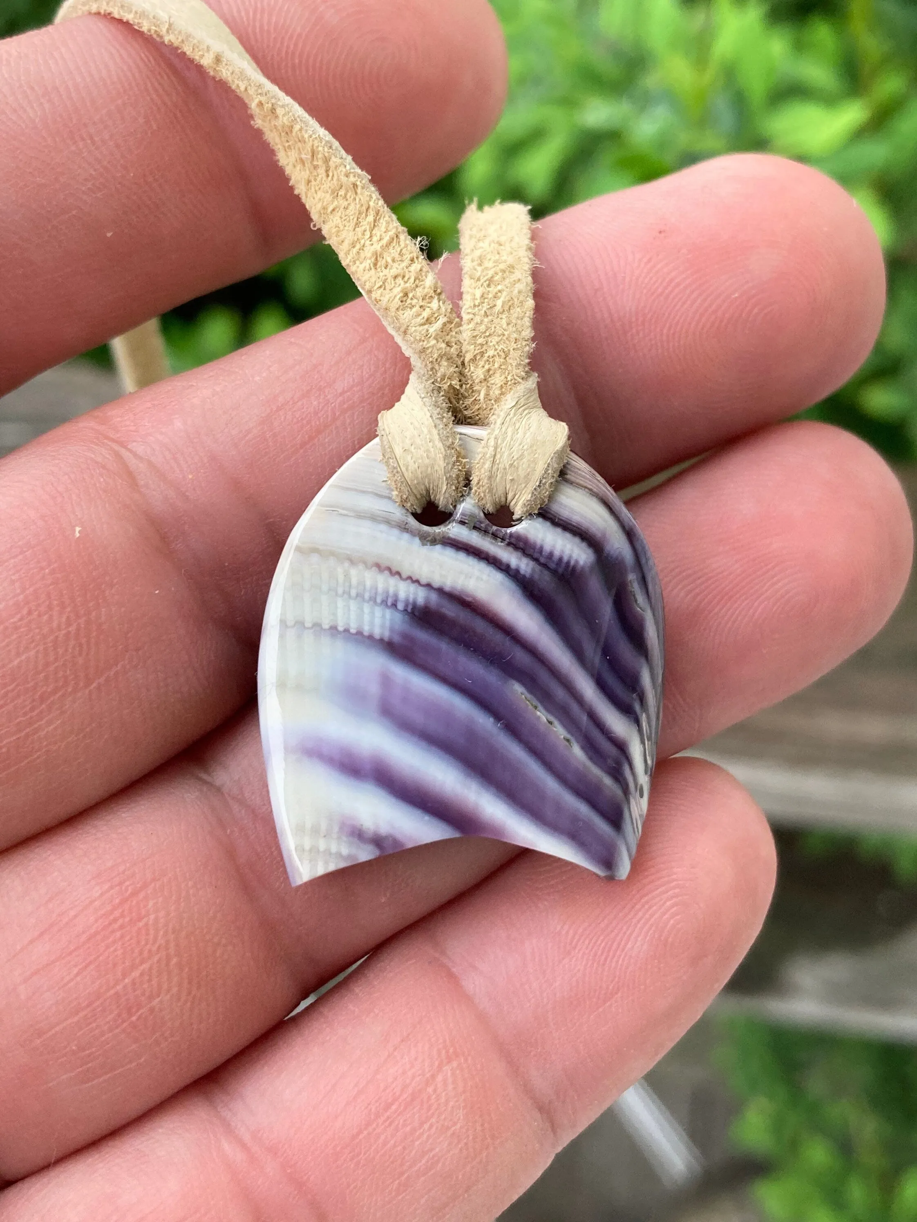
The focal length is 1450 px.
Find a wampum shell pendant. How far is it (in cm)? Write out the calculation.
Pixel: (460, 677)
Edge pixels: (258, 699), (662, 648)
Apparent size = √((662 − 258)² + (699 − 648)²) = 407 px
Physical size ≈ 2.8 cm
Depth = focal length × physical size ÷ apparent size = 1450 × 2.8 ÷ 407 = 10.0 cm
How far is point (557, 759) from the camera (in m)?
0.100
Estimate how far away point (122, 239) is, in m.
0.109
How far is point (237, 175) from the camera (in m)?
0.112
